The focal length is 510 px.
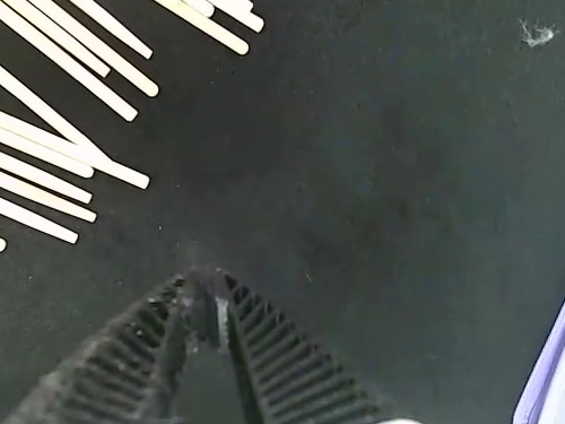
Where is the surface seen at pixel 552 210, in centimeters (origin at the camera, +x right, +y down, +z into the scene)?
(16.4, -0.1, 32.7)

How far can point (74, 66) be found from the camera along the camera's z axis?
20.8 cm

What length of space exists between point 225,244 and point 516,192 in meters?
0.181

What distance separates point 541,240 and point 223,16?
234 mm

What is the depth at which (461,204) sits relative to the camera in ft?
0.981

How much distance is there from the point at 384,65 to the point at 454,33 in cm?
4.6

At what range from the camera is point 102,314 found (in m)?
0.226

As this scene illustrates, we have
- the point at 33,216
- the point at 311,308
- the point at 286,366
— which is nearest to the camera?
the point at 286,366

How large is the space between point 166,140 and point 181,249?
0.051 meters

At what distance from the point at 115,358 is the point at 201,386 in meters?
0.164

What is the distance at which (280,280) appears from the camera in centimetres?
26.1

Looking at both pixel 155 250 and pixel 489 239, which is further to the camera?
pixel 489 239

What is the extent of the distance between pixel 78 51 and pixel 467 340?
26.4 cm

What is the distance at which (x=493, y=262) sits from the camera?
315 mm

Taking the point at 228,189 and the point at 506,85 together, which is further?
the point at 506,85

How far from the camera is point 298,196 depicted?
0.258m

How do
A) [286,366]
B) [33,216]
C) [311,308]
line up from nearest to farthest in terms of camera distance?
[286,366], [33,216], [311,308]

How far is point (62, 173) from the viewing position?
0.211 m

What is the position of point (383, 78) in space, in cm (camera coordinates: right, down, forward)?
(5.1, -6.8, 26.8)

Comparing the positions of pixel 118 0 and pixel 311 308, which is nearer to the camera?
pixel 118 0

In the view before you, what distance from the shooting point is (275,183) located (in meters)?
0.252

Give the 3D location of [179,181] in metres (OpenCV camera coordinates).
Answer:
(-0.047, -0.014, 0.233)

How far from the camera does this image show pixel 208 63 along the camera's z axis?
230mm
